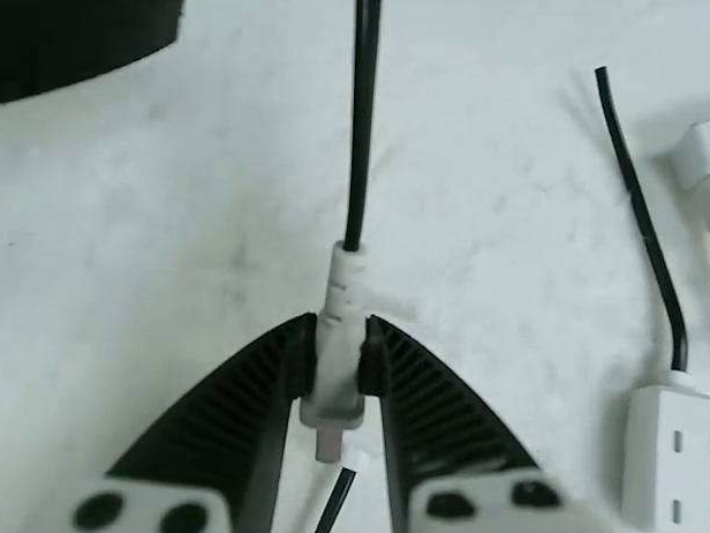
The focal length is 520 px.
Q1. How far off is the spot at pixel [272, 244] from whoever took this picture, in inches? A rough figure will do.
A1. Approximately 9 in.

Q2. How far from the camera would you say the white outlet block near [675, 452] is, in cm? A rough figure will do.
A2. Close to 18 cm.

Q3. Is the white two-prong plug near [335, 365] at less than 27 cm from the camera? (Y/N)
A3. Y

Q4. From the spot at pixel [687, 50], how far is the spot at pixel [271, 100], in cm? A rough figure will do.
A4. I'd say 20 cm.

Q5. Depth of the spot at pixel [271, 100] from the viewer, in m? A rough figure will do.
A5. Its depth is about 0.25 m.

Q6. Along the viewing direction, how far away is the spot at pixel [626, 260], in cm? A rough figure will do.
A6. Roughly 22 cm from the viewpoint.

